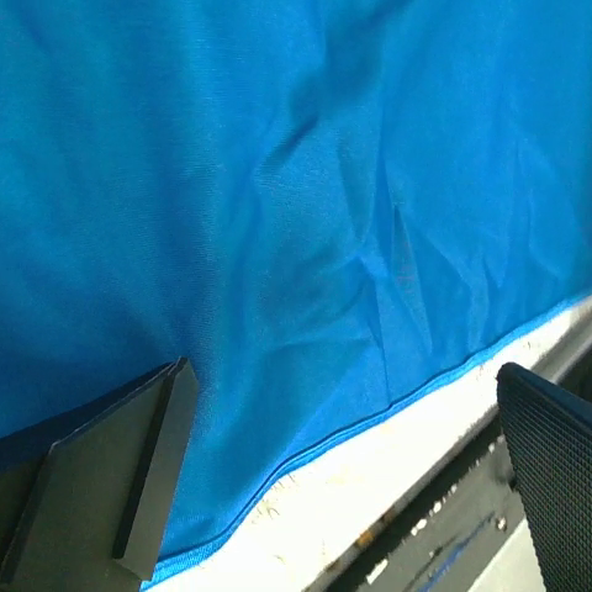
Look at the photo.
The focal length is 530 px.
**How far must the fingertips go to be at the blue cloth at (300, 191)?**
5.6 centimeters

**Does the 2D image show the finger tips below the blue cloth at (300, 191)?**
yes

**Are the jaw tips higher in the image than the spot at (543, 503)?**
yes

